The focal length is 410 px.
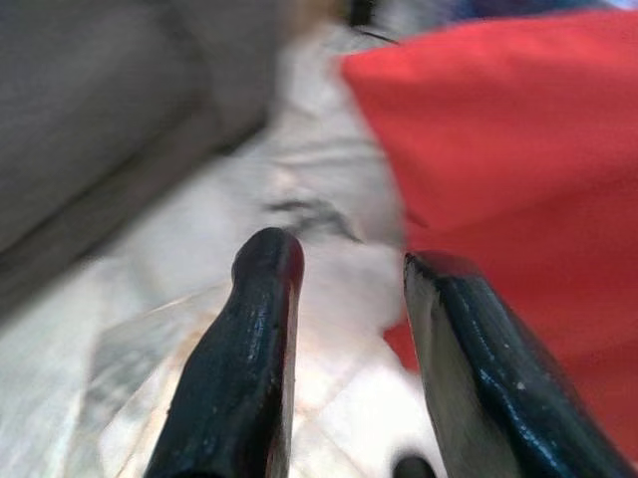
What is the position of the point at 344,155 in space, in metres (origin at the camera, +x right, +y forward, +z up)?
(0.045, 0.867, 0.173)

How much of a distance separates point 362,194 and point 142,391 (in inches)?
21.27

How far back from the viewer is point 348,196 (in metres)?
0.83

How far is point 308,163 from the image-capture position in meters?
0.86

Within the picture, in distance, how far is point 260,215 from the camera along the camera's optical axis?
81.7 cm

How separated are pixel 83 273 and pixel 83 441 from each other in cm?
30.7

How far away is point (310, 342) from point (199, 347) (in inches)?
26.34

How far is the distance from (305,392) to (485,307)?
664 mm

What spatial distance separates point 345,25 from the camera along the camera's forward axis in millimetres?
1005

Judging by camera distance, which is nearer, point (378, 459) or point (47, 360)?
point (378, 459)

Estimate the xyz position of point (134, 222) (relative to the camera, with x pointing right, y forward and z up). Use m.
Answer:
(-0.387, 0.834, 0.030)

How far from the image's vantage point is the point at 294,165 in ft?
2.83

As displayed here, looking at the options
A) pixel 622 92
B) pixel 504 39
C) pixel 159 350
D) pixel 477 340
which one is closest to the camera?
pixel 477 340

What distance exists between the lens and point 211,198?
83.9 centimetres

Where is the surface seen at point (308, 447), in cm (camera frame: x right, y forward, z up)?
(-2.4, 64.7, -33.5)

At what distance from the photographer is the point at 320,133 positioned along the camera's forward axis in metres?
0.89

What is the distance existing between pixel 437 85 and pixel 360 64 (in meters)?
0.07

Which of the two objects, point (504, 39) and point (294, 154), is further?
point (294, 154)

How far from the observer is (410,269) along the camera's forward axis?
9.6 cm

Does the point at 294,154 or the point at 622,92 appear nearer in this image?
the point at 622,92

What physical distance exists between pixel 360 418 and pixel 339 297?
0.675 ft

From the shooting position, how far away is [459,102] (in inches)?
12.20

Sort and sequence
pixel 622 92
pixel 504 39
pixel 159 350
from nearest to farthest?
pixel 622 92 → pixel 504 39 → pixel 159 350
